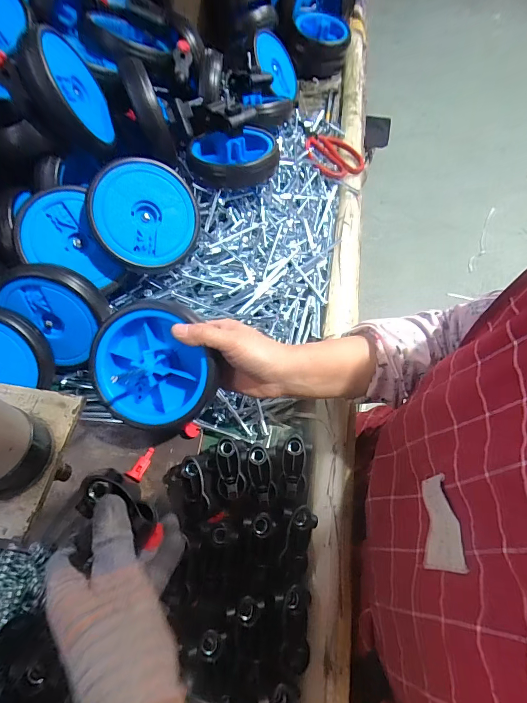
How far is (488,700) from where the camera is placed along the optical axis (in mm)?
193

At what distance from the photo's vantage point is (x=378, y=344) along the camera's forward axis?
1.189 feet

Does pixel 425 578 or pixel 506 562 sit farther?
pixel 425 578

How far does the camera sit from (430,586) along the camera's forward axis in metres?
0.250

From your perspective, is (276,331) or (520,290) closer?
(520,290)

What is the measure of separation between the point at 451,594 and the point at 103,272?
0.477m

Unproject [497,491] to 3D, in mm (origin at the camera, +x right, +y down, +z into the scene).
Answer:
(141, 84, 216)

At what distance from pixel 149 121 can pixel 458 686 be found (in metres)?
0.637

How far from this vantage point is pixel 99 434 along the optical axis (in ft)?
1.390

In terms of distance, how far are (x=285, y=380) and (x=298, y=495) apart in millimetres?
115

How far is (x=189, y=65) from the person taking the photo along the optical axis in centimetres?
57.1

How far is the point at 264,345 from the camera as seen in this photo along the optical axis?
349 millimetres

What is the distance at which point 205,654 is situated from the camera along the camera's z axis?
11.51 inches

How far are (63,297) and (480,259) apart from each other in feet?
4.950

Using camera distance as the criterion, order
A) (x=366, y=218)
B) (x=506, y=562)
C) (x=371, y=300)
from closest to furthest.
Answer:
(x=506, y=562)
(x=371, y=300)
(x=366, y=218)

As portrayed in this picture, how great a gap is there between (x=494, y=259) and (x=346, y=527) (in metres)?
1.409

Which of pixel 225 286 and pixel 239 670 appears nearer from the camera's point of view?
pixel 239 670

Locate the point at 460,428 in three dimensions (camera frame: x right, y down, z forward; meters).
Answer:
(0.146, 0.057, 0.264)

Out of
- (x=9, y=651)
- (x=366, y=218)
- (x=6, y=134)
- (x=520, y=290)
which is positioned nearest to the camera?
(x=520, y=290)

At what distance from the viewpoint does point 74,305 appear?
1.343 feet

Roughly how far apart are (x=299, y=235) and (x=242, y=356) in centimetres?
26.7

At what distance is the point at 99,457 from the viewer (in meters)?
0.412

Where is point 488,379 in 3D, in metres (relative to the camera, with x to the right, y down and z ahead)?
(0.158, 0.020, 0.251)
